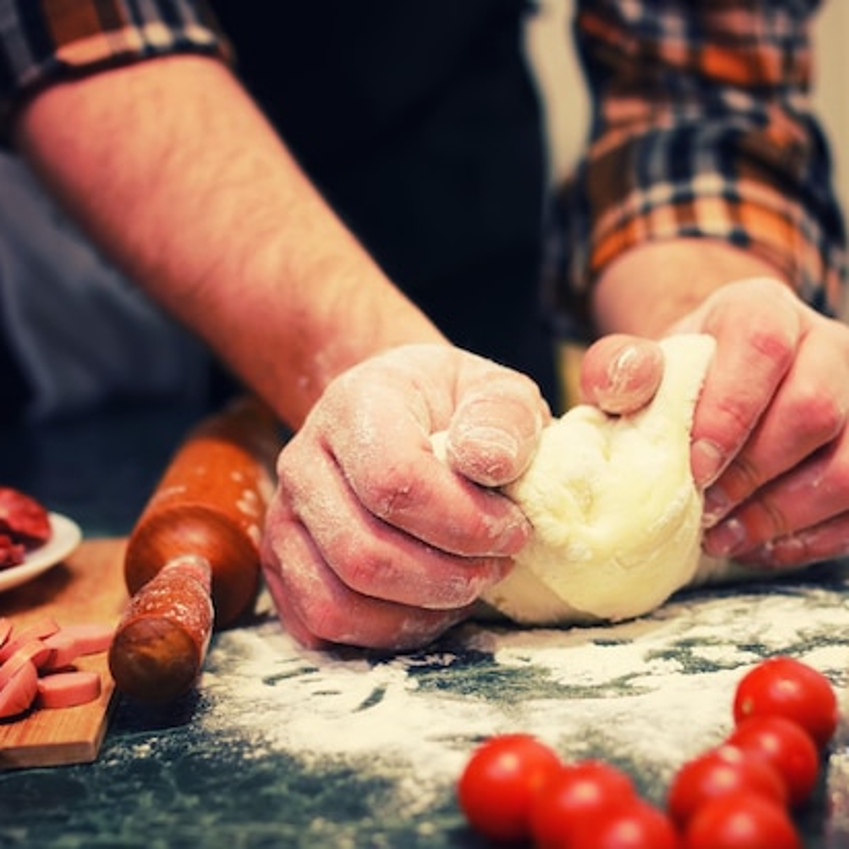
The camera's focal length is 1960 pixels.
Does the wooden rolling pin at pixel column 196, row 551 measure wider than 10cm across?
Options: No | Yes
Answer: No
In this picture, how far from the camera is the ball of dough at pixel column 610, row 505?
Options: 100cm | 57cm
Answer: 100cm
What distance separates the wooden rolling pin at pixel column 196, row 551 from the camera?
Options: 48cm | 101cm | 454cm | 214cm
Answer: 101cm
